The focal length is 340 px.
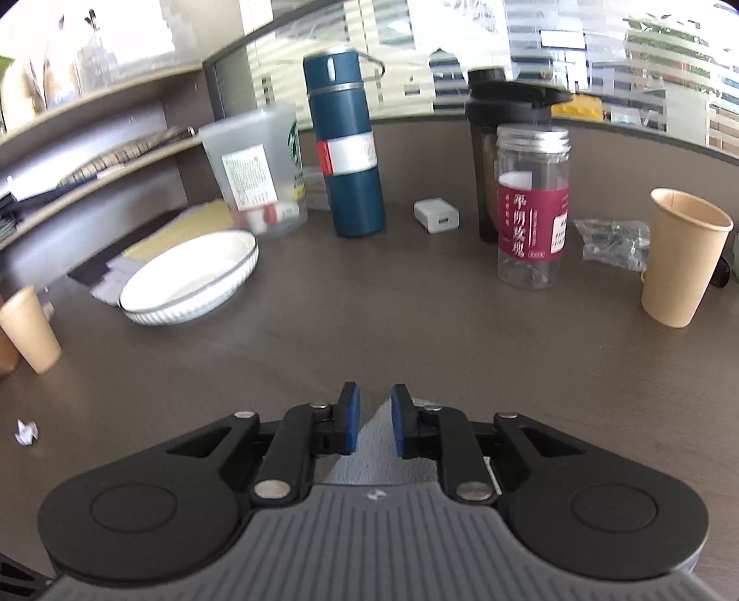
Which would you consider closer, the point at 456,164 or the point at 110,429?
the point at 110,429

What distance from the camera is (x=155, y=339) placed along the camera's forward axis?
0.305 m

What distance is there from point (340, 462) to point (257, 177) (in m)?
0.385

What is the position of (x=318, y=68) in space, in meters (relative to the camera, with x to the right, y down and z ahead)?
(-0.060, -0.263, 0.311)

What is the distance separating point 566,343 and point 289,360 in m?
0.206

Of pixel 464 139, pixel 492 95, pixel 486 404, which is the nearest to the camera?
pixel 486 404

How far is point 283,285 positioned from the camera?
1.157 ft

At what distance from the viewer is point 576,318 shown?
237 mm

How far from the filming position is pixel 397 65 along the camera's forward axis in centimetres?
39.9

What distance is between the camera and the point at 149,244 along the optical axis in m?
0.589

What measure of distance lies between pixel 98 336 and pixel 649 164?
700 millimetres

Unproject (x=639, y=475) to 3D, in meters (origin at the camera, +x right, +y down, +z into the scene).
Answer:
(0.055, 0.035, 0.048)

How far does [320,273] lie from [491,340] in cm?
19.7

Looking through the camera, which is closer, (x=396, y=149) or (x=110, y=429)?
(x=110, y=429)

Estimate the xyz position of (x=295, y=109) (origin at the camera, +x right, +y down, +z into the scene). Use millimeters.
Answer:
(-109, -276, 418)

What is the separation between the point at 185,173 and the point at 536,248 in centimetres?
95.5

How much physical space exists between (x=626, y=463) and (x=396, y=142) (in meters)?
0.485

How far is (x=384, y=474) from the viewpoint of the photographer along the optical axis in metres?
0.146

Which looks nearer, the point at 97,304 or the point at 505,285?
the point at 505,285

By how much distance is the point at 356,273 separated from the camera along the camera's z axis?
0.349 m

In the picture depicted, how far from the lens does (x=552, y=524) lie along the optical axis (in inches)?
1.69

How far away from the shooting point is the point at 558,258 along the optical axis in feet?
0.867

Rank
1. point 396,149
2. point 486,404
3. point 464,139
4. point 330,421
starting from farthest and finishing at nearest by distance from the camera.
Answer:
point 396,149
point 464,139
point 486,404
point 330,421
